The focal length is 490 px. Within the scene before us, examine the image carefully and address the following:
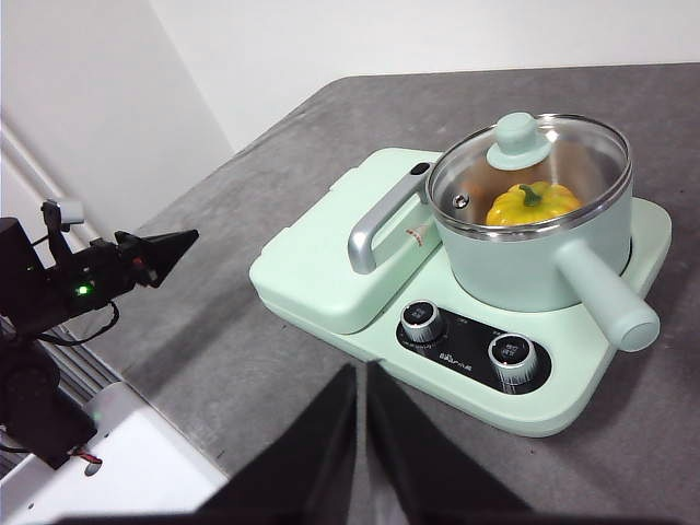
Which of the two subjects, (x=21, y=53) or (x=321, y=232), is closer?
(x=321, y=232)

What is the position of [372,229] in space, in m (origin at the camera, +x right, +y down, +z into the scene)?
(0.012, -0.029, 0.447)

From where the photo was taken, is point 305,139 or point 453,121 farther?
point 305,139

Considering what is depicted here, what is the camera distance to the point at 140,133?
143.6 centimetres

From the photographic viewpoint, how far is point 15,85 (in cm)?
121.9

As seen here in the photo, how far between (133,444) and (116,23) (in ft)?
3.98

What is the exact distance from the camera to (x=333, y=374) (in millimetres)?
498

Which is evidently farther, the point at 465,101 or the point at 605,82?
the point at 465,101

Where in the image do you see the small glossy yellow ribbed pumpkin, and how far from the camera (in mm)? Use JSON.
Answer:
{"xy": [533, 203], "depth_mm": 404}

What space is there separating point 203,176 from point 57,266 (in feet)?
3.89

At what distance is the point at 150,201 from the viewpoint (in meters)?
1.51

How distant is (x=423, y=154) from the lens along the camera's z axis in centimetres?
57.2

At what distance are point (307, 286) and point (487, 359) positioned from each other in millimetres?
182

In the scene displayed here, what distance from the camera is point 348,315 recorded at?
438mm

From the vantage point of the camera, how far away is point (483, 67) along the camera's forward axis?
2.925ft

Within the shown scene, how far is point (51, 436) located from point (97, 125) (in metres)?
1.09

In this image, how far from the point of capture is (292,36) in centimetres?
112.9

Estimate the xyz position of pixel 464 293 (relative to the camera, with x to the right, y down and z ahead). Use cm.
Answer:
(9.5, 3.0, 44.5)
